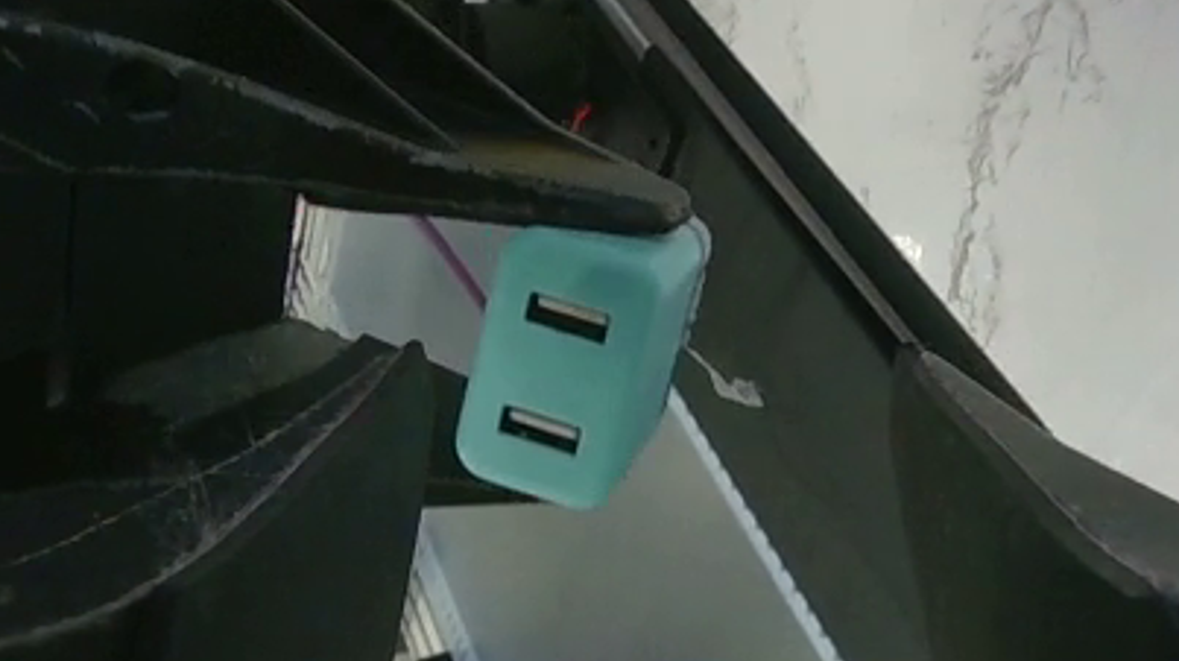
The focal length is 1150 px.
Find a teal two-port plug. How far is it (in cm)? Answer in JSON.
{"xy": [592, 308], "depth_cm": 16.8}
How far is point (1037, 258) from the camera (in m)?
0.367
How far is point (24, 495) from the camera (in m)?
0.158
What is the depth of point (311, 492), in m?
0.101
